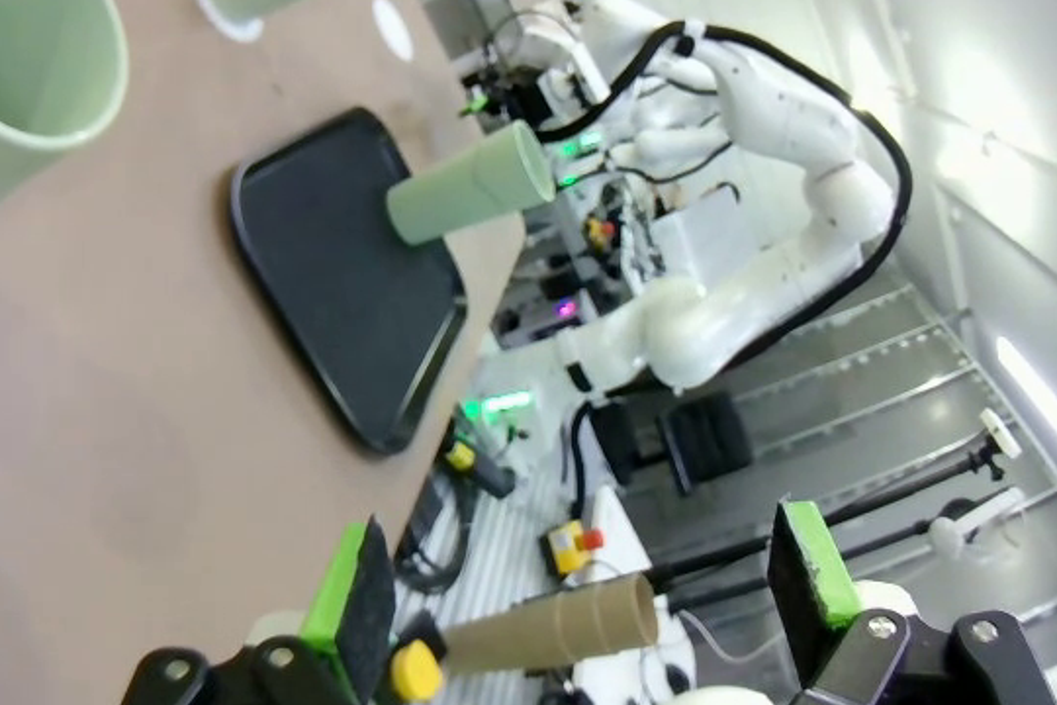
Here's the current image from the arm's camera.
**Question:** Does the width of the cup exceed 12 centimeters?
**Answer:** no

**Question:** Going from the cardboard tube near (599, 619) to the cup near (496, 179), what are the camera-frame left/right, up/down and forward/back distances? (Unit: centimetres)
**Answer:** left by 10.9, up by 46.7 and back by 3.4

